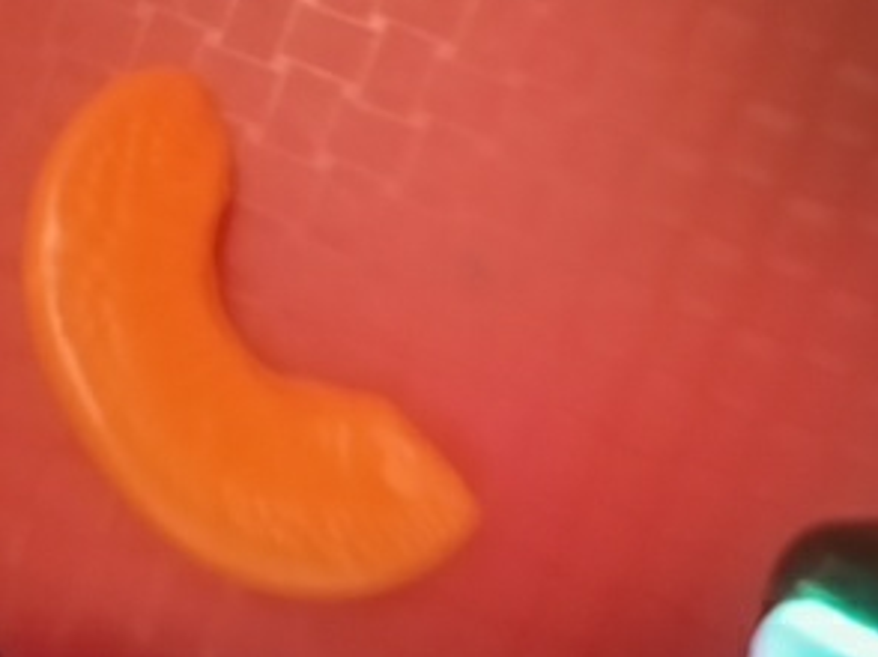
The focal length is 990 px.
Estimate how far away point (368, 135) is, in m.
0.110
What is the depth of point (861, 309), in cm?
11.1
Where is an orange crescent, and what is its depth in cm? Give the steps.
Position in the image: (219, 359)
Opposite edges: (60, 137), (362, 596)
Apparent size = √((362 − 60)² + (596 − 137)²) = 549 px
Real size ≈ 5.7 cm
Depth = focal length × real size / apparent size = 990 × 5.7 / 549 = 10.3 cm
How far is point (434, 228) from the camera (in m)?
0.110
